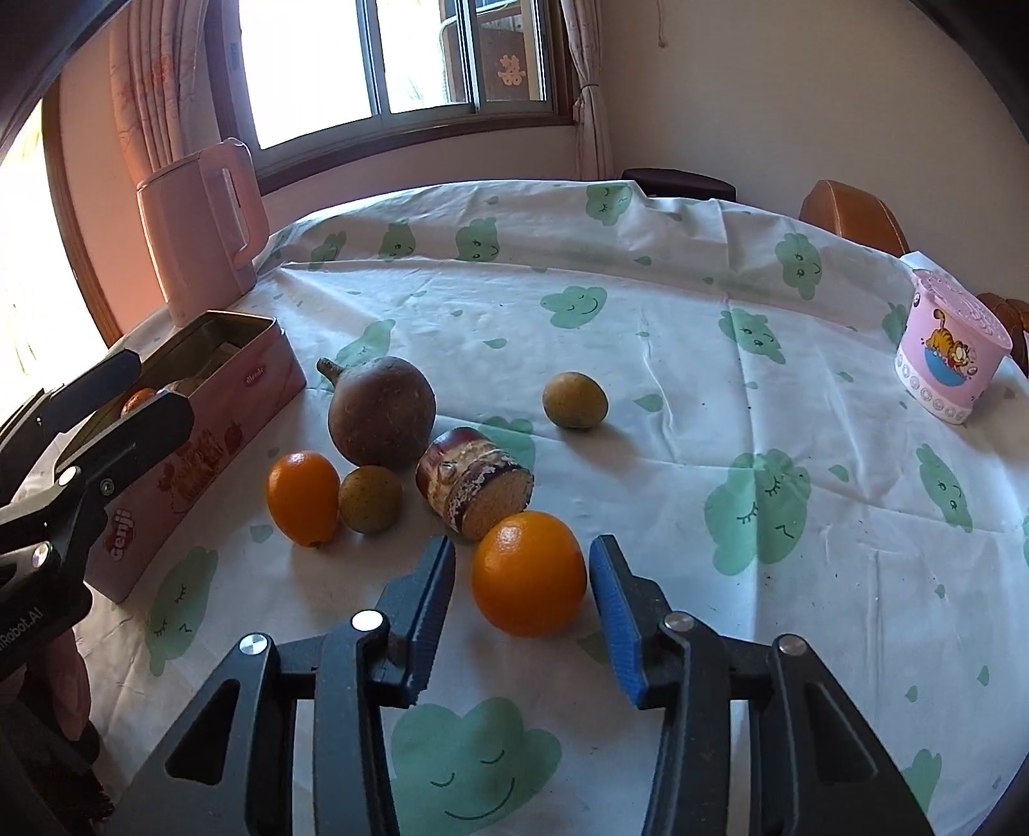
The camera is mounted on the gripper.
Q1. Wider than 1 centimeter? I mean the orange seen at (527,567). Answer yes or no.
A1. Yes.

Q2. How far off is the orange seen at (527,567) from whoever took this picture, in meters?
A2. 0.103

